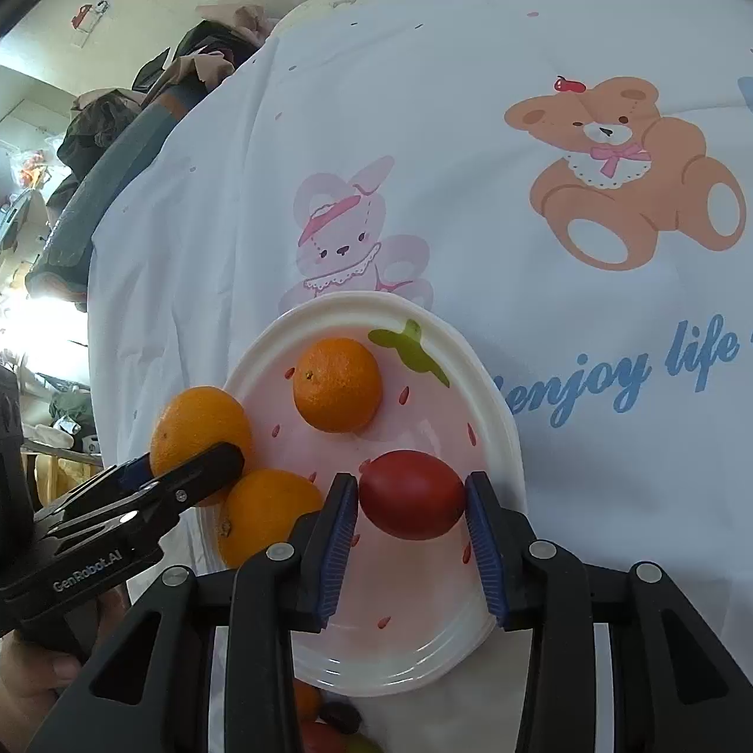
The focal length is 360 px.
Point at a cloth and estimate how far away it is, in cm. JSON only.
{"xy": [684, 349], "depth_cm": 10.2}
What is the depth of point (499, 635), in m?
0.117
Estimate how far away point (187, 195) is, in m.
0.350
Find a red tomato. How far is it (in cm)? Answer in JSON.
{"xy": [410, 492], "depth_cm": 10.9}
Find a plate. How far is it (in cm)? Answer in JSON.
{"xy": [410, 617], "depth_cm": 13.8}
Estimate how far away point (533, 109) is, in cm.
15.0
